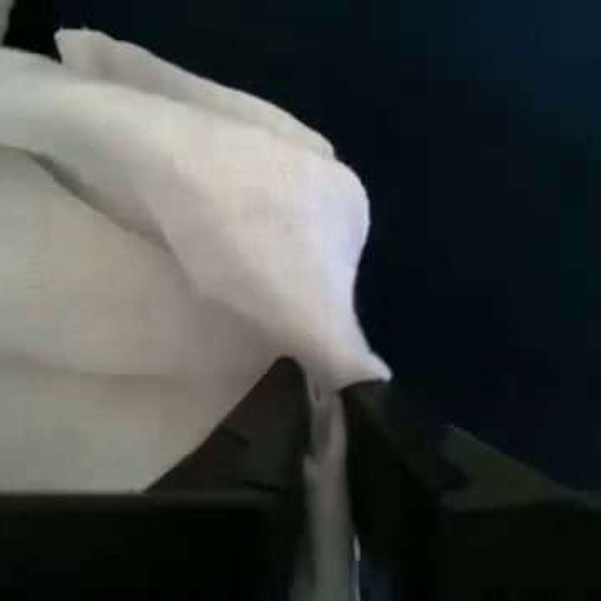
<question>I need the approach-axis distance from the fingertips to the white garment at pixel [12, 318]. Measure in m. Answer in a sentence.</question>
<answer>The axial distance from the jaws to the white garment at pixel [12, 318] is 0.018 metres.</answer>
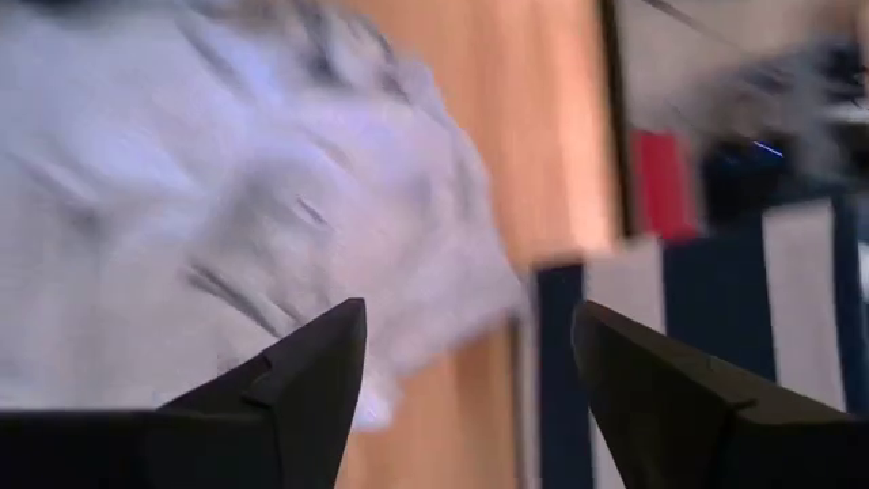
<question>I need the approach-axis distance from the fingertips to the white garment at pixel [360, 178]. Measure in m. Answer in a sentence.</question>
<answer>The axial distance from the jaws to the white garment at pixel [360, 178] is 0.201 metres.</answer>
